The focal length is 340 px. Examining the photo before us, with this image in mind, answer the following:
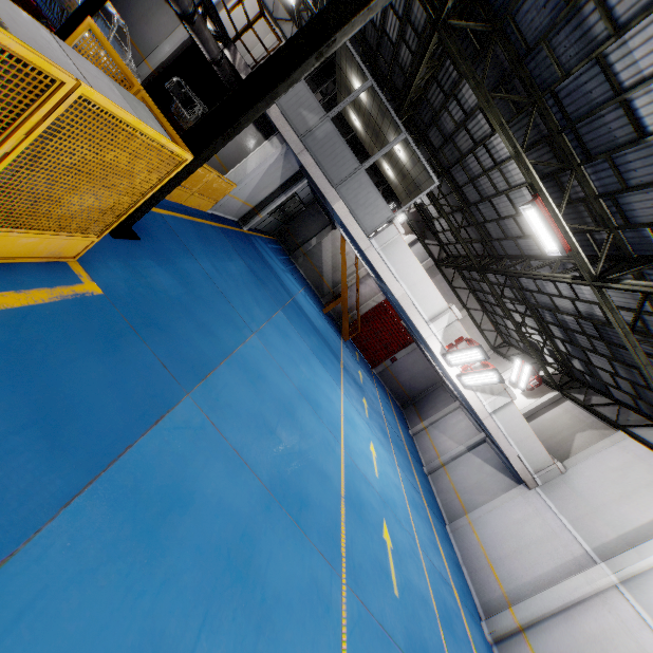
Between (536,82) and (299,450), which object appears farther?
(536,82)

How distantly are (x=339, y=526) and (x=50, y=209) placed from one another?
6856mm

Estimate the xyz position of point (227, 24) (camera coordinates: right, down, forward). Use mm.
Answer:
(-6321, -19312, 21349)

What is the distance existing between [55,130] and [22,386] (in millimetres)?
2300

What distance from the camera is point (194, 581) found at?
3434 millimetres

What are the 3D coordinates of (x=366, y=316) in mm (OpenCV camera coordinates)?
(2922, -765, 25001)

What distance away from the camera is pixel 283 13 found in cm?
2111

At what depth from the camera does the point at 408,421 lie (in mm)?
24319

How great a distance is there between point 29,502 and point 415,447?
20942 millimetres

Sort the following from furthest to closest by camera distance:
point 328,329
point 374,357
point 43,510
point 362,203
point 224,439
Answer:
point 374,357, point 328,329, point 362,203, point 224,439, point 43,510

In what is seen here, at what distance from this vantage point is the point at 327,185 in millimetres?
11732

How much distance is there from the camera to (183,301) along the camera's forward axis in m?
6.73

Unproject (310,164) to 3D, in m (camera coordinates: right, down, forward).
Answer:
(-0.57, -5.61, 11.62)

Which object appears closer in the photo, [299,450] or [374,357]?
[299,450]

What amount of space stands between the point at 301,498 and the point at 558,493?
12.0 m

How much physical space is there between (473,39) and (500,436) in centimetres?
1306

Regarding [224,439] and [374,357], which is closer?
[224,439]

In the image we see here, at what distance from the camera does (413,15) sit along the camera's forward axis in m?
10.5

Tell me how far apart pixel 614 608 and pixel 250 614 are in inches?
446

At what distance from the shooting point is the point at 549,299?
47.2 feet

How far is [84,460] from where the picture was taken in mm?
3197

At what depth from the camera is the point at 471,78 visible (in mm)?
8179

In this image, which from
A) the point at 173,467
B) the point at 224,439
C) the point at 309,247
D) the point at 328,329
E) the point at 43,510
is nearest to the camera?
the point at 43,510
